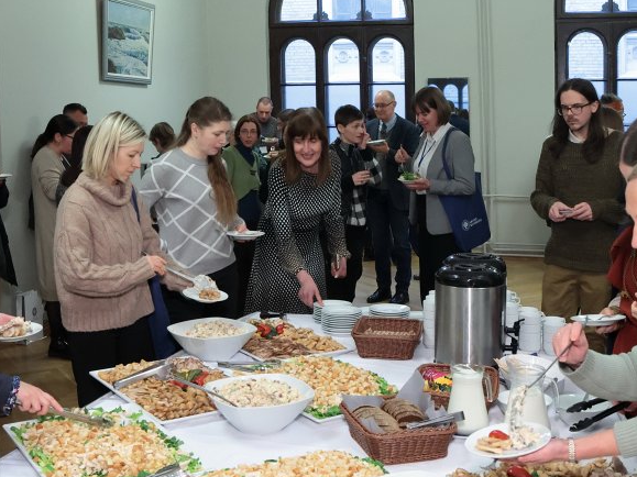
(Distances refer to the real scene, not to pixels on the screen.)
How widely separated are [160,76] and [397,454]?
712 centimetres

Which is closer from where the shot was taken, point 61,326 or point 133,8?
point 61,326

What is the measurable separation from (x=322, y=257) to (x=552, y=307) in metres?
1.03

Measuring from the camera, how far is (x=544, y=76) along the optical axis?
9186 millimetres

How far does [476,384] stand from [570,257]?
1905mm

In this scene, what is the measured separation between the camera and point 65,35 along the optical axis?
7.18 metres

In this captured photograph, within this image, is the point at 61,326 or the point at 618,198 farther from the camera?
the point at 61,326

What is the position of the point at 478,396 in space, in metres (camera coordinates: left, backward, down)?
(-0.37, -2.16, 0.37)

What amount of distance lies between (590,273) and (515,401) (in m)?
2.10

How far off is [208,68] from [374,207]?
11.7 ft

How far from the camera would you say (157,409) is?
236cm

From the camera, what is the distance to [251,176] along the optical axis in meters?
6.04

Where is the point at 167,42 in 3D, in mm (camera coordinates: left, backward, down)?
(1380, -8851, -1805)

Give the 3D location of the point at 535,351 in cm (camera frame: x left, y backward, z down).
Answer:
(-69, -296, 36)

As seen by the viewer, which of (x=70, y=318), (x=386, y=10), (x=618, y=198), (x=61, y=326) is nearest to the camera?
(x=70, y=318)

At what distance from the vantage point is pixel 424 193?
17.1 ft

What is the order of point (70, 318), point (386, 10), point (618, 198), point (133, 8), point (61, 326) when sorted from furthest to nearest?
point (386, 10) → point (133, 8) → point (61, 326) → point (618, 198) → point (70, 318)

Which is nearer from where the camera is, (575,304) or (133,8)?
(575,304)

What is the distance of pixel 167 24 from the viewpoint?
885cm

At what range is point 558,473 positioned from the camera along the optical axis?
5.90 ft

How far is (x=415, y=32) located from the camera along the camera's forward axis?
9433 millimetres

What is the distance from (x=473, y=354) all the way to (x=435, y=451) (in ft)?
2.30

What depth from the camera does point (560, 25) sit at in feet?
30.0
